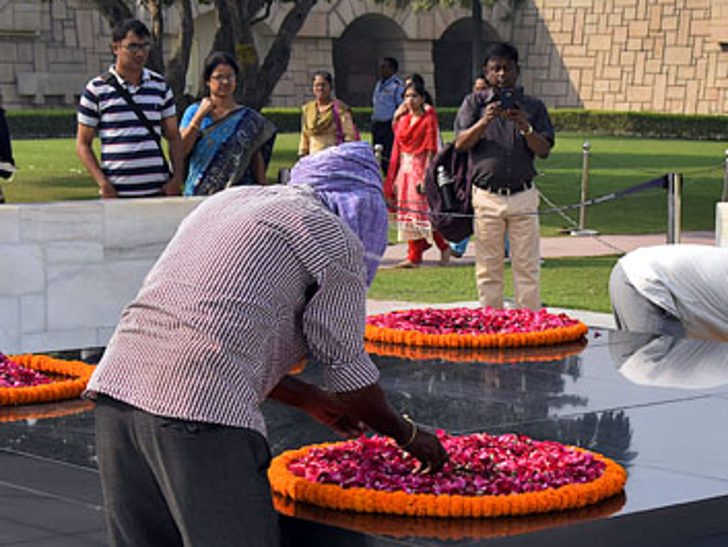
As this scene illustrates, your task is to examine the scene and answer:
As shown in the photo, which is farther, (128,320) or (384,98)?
(384,98)

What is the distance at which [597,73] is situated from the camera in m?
48.2

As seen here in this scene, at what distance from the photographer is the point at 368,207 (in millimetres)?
6867

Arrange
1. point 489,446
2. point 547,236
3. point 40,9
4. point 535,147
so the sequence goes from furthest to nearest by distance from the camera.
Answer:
point 40,9, point 547,236, point 535,147, point 489,446

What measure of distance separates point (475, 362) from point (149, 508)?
3195 millimetres

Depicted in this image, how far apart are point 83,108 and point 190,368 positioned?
5902 millimetres

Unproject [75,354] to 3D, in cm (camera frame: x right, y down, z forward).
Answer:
(-116, 33, 738)

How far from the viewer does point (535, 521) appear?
4.40 meters

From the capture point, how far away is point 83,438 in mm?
5567

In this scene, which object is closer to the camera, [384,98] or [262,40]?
[384,98]

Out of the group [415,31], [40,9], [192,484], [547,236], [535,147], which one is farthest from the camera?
[415,31]

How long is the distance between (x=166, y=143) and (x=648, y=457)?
20.1 ft

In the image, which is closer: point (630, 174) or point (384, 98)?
point (384, 98)

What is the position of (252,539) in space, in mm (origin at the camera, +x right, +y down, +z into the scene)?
(-257, 616, 4205)

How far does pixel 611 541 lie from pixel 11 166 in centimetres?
660

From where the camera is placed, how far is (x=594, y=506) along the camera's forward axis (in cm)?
456

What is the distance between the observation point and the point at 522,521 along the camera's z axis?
4398mm

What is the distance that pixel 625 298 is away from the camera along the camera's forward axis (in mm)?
8546

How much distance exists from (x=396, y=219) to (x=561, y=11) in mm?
31586

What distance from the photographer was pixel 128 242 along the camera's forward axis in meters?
10.9

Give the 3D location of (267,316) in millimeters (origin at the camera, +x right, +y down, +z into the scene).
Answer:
(-224, 101, 4246)

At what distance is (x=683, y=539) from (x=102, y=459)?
1.51 m

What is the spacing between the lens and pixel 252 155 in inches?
405
